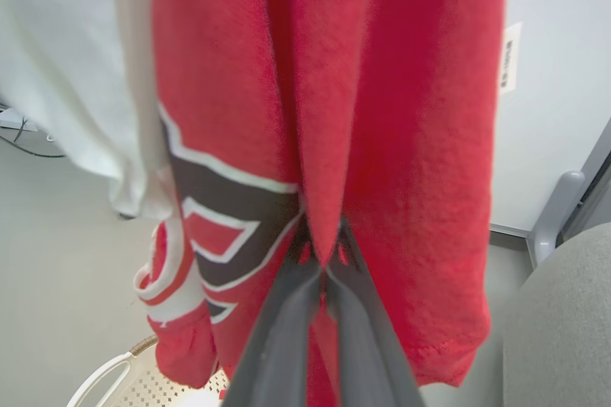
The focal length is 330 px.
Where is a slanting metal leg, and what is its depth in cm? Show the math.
Position in the image: (559, 207)
Edge pixels: (531, 262), (577, 171)
Apparent size = √((577 - 531)² + (262 - 171)²) = 102 px
Actual size ≈ 19.9 cm
Distance from the camera = focal length × actual size / apparent size = 330 × 19.9 / 102 = 64.4 cm
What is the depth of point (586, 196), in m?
0.621
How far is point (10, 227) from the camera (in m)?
0.798
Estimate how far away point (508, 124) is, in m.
0.580
